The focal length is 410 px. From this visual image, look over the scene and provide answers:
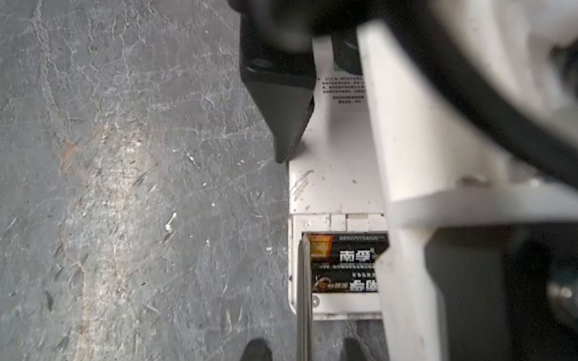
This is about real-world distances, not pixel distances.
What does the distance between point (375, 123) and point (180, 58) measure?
0.506 feet

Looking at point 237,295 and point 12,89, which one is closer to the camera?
point 237,295

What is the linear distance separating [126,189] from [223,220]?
0.149 ft

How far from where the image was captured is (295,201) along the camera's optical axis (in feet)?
0.550

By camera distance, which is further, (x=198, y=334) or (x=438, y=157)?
(x=198, y=334)

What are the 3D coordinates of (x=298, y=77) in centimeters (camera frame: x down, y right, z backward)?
(-2.6, 0.3, -10.6)

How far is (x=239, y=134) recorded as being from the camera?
0.194 meters

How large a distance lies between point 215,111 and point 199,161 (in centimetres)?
2.5

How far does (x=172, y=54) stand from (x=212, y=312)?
0.118 m

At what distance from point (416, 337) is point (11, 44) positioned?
22.9 cm

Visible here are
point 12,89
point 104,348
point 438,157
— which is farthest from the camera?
point 12,89

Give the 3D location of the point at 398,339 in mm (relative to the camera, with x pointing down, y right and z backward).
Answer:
(28, 21, -82)

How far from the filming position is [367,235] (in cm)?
16.4

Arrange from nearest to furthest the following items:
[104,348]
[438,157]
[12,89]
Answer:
[438,157] → [104,348] → [12,89]

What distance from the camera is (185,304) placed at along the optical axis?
0.566 feet

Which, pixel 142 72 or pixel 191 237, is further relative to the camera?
pixel 142 72

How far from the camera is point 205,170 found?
18.9 centimetres

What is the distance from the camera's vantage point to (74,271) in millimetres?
177

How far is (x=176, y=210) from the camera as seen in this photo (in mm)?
184

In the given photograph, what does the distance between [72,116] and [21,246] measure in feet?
0.186

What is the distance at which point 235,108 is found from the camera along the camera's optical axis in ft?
0.649

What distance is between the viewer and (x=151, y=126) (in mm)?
195

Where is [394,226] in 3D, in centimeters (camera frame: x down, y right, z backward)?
(0.7, 1.9, -7.5)
